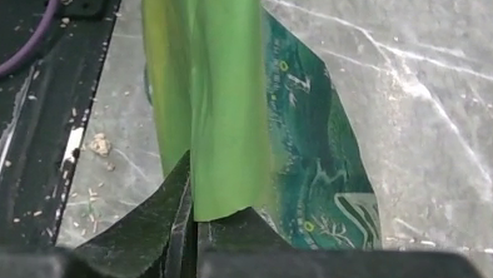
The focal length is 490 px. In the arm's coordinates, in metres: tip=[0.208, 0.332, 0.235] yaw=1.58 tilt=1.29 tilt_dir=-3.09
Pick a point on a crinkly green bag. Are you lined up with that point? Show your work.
Crinkly green bag: pixel (245, 99)
Where the gripper would land if lowered straight down: (265, 253)
Error right in the picture ≈ 0.019 m, after correcting for the viewing angle (in raw pixels, the point is left of the landing spot)
Error up in the picture ≈ -0.002 m
Picture right, in the arm's axes = (cos(yaw), sin(yaw)) = (cos(1.58), sin(1.58)) = (-0.009, 1.000)
Picture up, in the arm's axes = (-sin(yaw), cos(yaw)) = (-1.000, -0.009)
Move = error right × picture right + error up × picture up = 0.019 × (-0.009, 1.000) + (-0.002) × (-1.000, -0.009) = (0.002, 0.019) m
Goal = tip + move = (0.208, 0.332) + (0.002, 0.019) = (0.210, 0.351) m
Length of the move = √(0.002² + 0.019²) = 0.019 m
Lined up (within 0.02 m)? 0.019 < 0.02, so yes
